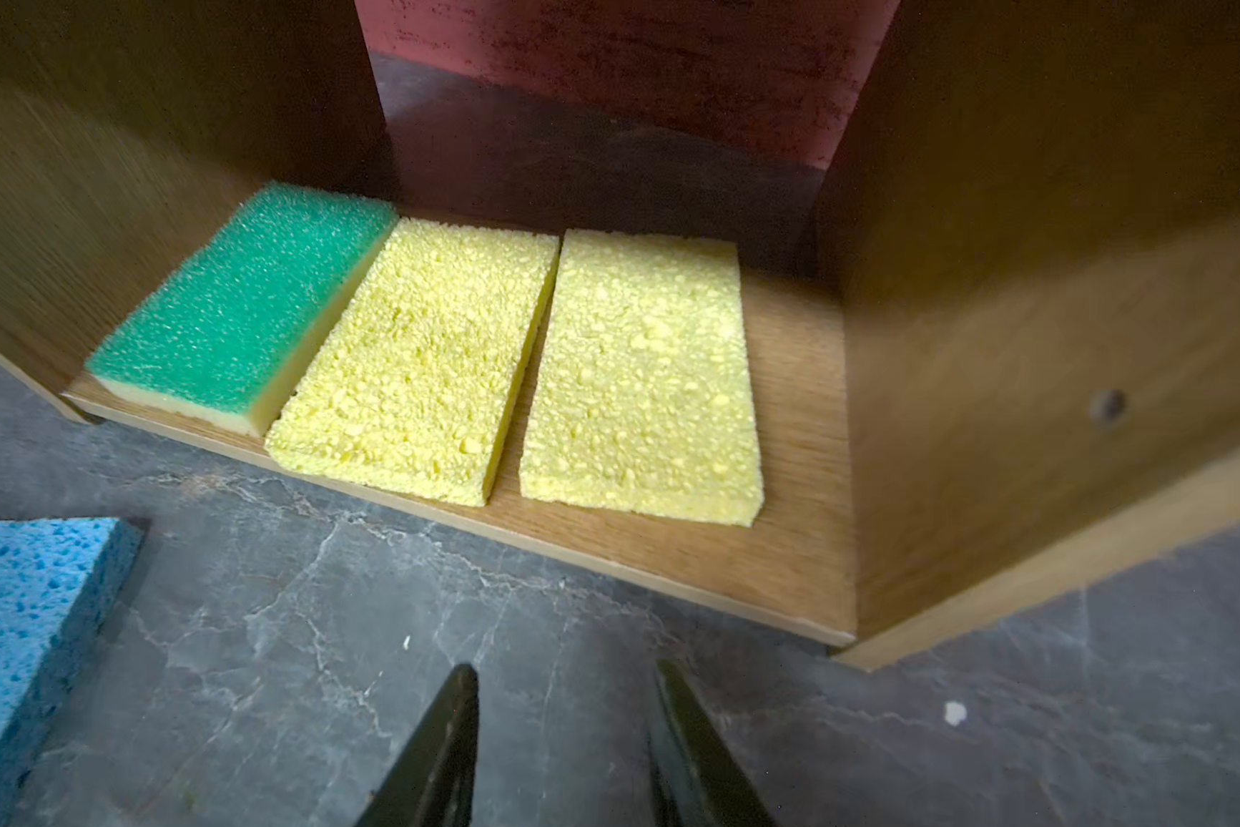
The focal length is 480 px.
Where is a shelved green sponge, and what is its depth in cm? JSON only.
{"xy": [212, 350], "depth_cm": 17.6}
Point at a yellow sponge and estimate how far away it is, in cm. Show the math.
Pixel: (641, 436)
Edge pixels: (541, 360), (750, 386)
Apparent size = sqrt((750 - 541)^2 + (386 - 360)^2) = 211 px
Real size: about 7.4 cm
Depth = focal length * real size / apparent size = 480 * 7.4 / 211 = 16.8 cm
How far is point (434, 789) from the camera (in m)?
0.065
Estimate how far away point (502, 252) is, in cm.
21.1
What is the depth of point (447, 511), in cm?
16.2
